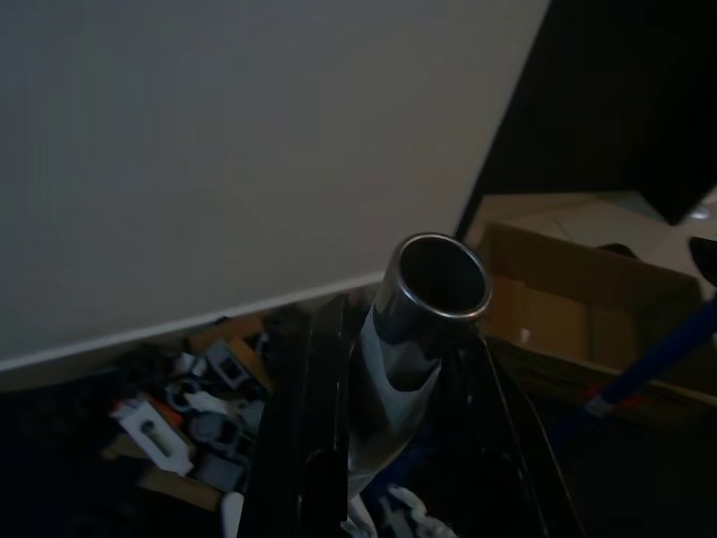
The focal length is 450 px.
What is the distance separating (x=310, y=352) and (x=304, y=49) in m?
0.320

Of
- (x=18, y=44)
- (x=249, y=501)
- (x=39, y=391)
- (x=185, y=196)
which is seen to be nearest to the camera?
(x=249, y=501)

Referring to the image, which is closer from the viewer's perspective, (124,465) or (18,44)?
(18,44)

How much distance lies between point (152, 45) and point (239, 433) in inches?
15.92

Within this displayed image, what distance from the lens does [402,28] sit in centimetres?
35.6

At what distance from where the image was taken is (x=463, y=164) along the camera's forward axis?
518 mm

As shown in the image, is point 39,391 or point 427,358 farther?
point 39,391

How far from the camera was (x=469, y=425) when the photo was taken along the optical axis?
0.225 ft

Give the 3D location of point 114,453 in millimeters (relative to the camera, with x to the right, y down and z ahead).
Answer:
(-265, 200, 480)

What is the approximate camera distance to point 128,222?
393 mm

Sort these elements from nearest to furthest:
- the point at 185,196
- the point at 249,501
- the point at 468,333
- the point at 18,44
the point at 249,501 < the point at 468,333 < the point at 18,44 < the point at 185,196

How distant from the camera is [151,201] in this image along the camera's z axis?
38.5 cm

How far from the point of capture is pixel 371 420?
0.087 m

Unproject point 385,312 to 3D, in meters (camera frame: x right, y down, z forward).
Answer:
(0.004, 0.007, 0.074)

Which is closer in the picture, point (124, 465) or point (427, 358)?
point (427, 358)

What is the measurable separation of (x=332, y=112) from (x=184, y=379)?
0.356 meters

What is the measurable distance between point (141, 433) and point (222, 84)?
1.224 feet

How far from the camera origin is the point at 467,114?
0.459 metres

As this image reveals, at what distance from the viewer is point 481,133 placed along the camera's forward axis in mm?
490

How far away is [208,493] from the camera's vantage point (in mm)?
481

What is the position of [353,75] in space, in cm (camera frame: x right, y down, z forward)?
(-0.4, -16.2, 37.1)

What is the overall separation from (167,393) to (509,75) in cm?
51.3

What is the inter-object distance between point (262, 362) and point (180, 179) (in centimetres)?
24.6
